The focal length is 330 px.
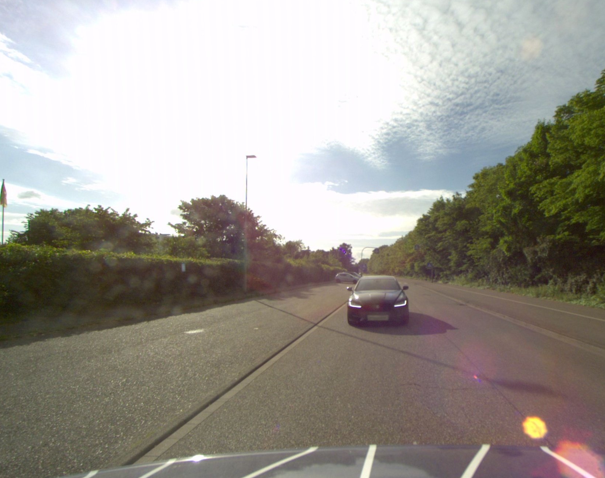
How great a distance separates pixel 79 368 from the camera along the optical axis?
20.6 feet

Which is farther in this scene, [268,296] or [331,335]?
[268,296]

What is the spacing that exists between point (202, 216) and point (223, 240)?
3133mm

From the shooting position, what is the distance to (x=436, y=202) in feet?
164

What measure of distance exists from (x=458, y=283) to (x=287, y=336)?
3390 cm

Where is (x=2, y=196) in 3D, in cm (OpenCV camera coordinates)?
(-1455, -189, 2087)

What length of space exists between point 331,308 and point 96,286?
8.76 meters

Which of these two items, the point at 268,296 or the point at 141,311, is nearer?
the point at 141,311

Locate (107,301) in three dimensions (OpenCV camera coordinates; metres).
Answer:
(-6.19, 2.15, 12.50)

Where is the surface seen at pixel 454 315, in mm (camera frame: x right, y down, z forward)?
(5880, 2892, 11767)

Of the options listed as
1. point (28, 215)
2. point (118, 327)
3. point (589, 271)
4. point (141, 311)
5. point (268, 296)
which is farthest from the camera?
point (28, 215)

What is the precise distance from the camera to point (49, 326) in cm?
997

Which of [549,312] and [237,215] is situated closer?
[549,312]

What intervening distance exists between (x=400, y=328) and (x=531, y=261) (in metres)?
14.5

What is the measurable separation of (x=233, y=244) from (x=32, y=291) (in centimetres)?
2542

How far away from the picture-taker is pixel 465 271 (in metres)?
39.1

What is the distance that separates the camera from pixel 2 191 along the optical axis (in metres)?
20.9

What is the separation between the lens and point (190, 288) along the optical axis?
17.3m

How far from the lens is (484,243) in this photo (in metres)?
31.8

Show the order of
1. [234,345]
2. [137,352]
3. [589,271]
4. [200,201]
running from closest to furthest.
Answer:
[137,352] → [234,345] → [589,271] → [200,201]

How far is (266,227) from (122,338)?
31622 mm

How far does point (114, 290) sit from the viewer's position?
12.7m

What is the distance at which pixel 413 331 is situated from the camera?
8.45 metres
